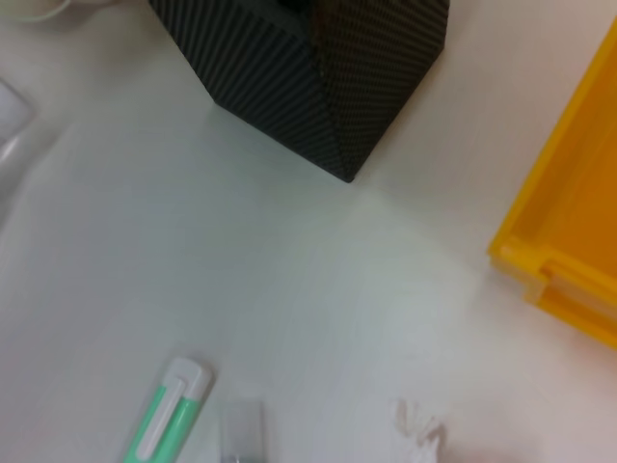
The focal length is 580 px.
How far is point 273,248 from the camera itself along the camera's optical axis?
0.753 feet

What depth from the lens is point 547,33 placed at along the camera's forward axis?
0.237 m

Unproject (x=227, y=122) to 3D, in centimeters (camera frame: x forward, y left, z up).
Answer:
(24.9, 3.7, 4.7)

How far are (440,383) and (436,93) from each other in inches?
4.50

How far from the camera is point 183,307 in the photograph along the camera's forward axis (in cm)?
22.8

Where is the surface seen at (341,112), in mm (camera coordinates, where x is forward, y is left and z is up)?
(184, -8, 38)

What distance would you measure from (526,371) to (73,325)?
172 millimetres

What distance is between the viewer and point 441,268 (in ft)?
0.715

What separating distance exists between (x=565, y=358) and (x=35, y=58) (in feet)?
0.850

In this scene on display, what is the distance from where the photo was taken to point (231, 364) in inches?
8.63

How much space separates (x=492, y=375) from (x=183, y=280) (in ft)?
0.397

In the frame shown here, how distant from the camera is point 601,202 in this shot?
21.5 centimetres

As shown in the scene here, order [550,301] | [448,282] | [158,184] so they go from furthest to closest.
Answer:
1. [158,184]
2. [448,282]
3. [550,301]

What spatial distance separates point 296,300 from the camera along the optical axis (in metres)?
0.222

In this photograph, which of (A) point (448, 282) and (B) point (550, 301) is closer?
(B) point (550, 301)

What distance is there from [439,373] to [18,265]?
0.174 metres

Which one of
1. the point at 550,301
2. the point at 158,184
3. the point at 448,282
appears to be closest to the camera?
the point at 550,301

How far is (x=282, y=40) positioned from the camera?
0.493 ft

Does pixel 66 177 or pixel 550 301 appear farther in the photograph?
pixel 66 177

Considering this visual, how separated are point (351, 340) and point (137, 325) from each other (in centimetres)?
8.4

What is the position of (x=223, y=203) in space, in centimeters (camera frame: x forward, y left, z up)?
(23.8, 3.8, 1.2)

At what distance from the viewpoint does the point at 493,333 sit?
209 mm

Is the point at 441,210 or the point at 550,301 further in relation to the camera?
the point at 441,210
